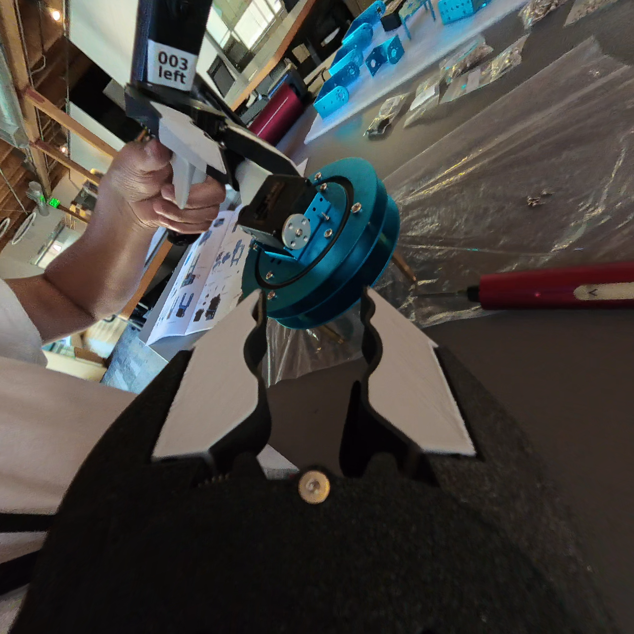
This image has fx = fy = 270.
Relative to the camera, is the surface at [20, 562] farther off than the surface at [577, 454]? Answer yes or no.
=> yes
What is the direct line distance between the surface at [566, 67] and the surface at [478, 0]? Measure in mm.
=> roughly 189 mm
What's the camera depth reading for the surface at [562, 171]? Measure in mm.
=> roughly 157 mm
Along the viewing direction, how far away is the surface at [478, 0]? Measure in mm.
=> roughly 283 mm
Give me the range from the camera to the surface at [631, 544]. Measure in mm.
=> roughly 90 mm
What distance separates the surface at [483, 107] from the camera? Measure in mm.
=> roughly 223 mm
